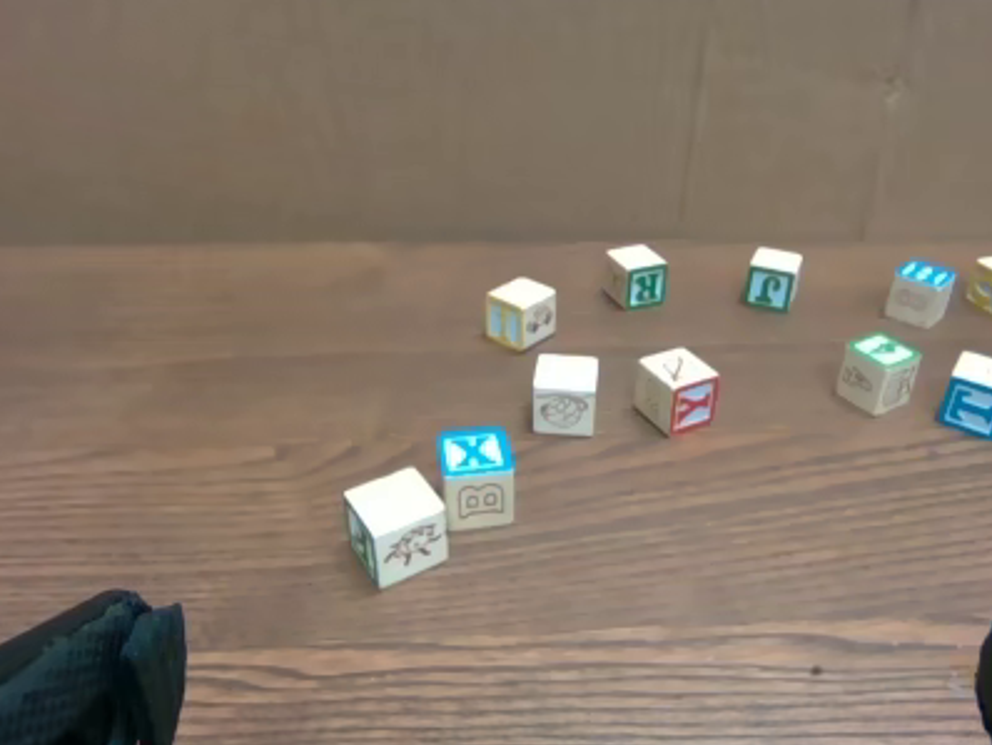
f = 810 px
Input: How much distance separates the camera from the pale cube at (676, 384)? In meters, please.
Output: Approximately 0.397 meters.
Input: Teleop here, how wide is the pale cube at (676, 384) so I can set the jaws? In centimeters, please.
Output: Approximately 4.1 centimeters.
